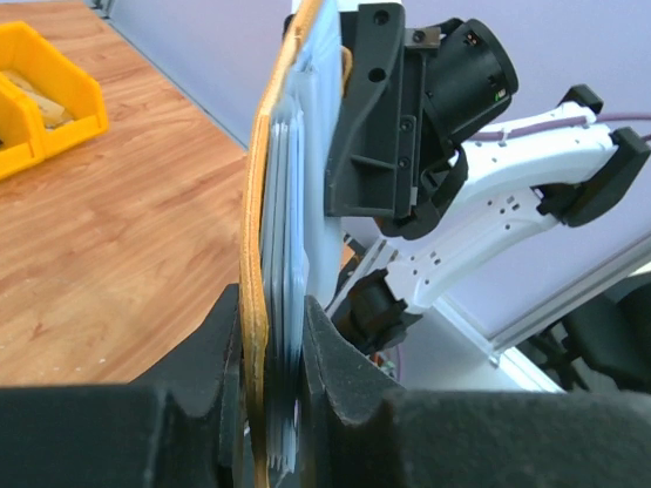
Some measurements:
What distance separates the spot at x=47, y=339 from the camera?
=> approximately 49.3 centimetres
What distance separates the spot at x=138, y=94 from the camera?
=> approximately 83.3 centimetres
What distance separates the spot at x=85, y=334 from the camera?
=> approximately 52.0 centimetres
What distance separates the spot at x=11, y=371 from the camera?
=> approximately 45.4 centimetres
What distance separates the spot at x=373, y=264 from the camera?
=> approximately 93.1 centimetres
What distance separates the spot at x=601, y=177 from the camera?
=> approximately 49.7 centimetres
